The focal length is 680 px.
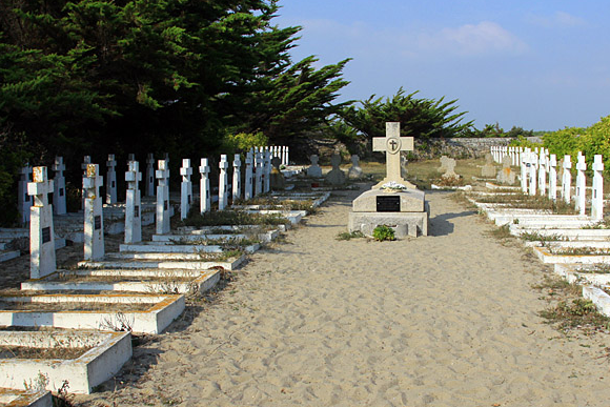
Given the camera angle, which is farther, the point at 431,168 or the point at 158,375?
the point at 431,168

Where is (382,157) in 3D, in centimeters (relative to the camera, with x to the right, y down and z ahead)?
(501, -297, 4338)

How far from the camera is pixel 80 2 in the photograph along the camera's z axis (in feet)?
53.6

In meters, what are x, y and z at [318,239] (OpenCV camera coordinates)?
(0.27, 0.71, 13.33)

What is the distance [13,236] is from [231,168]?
12479 mm

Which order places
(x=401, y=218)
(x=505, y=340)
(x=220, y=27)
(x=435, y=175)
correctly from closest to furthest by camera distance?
(x=505, y=340) < (x=401, y=218) < (x=220, y=27) < (x=435, y=175)

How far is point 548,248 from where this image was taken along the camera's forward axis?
10.6 metres

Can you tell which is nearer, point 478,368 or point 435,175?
point 478,368

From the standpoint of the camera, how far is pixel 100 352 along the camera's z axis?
5.49 metres

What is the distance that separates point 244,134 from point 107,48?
17.4 m

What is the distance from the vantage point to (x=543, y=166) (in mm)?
19539

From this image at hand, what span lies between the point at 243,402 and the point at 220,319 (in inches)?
90.6

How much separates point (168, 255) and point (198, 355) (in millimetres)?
4597

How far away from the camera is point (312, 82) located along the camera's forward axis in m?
36.8

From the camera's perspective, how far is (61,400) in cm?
488

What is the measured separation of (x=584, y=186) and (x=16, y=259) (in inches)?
457

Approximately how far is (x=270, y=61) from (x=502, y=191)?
53.1ft

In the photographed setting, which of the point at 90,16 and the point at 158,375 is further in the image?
the point at 90,16

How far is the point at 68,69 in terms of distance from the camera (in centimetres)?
1562

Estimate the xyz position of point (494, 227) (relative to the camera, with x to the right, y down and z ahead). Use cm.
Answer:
(417, 53, 1460)

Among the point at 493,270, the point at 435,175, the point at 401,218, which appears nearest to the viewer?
the point at 493,270

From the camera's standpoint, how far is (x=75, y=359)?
5.39m

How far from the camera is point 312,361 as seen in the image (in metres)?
5.92
